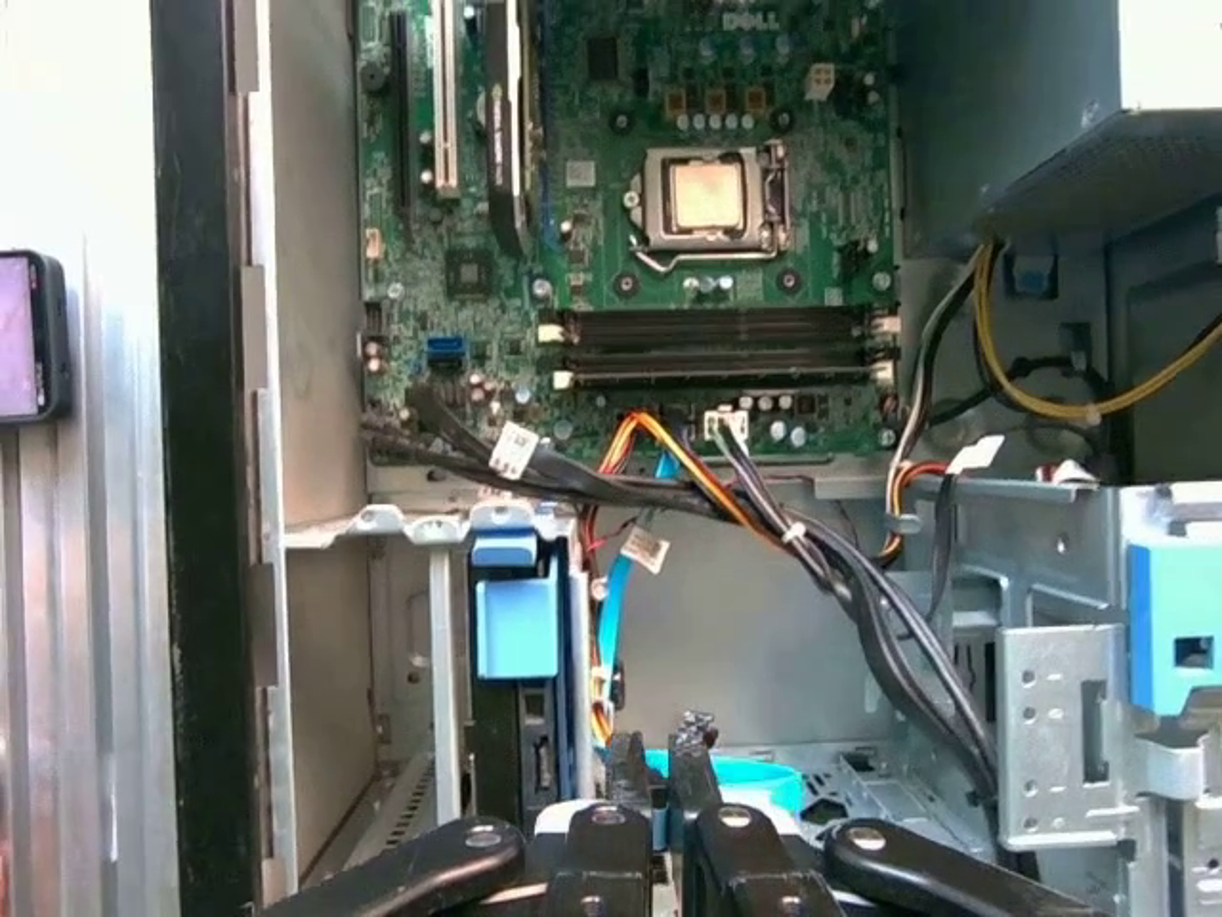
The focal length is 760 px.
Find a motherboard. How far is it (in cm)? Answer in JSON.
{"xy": [625, 199], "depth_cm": 34.1}
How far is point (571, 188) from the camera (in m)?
0.34
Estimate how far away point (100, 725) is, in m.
0.36
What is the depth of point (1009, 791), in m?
0.20
